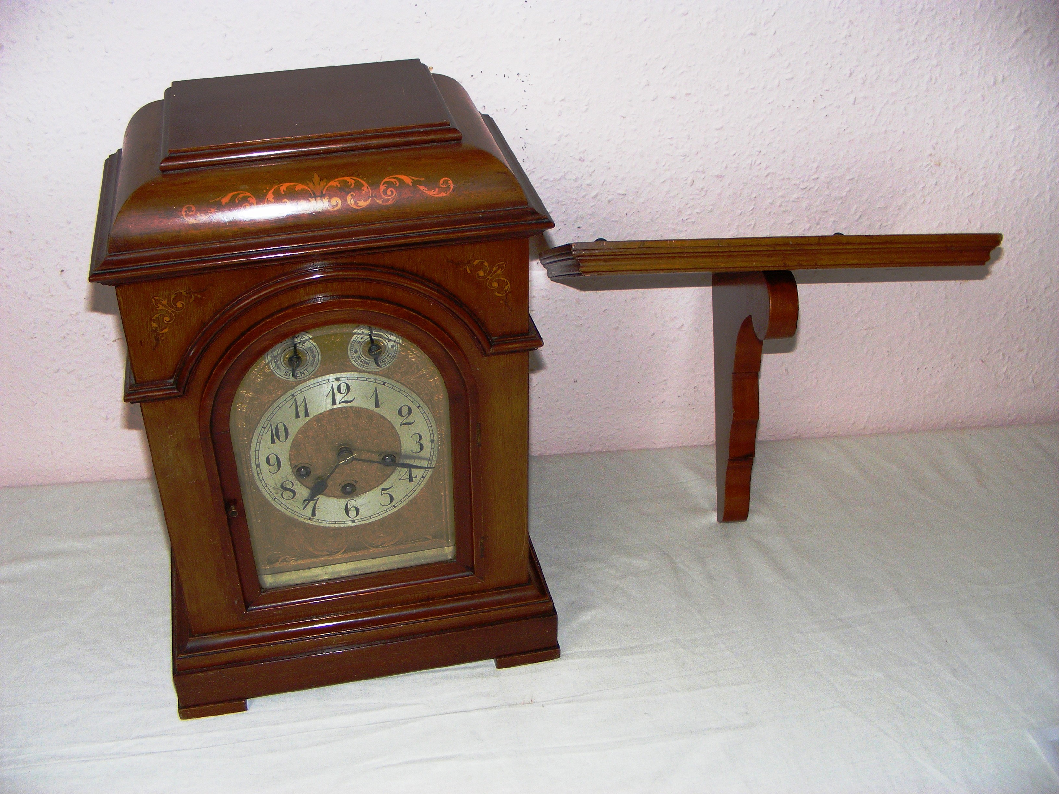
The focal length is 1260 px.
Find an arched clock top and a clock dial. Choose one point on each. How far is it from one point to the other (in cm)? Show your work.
Arched clock top: at (305, 173), depth ≈ 84.1 cm
Clock dial: at (343, 455), depth ≈ 93.0 cm
Difference in the image plane ≈ 19.3 cm
Depth difference = 93.0 − 84.1 = 8.9 cm
Distance = √(difference in the image plane² + depth difference²) = √(19.3² + 8.9²) = 21.3 cm
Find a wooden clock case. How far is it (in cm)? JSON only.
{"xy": [285, 267], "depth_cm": 84.6}
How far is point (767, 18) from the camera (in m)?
1.115
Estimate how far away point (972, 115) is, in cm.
119.2
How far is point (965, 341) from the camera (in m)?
1.320
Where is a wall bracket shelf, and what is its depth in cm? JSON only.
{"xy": [747, 306], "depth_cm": 109.6}
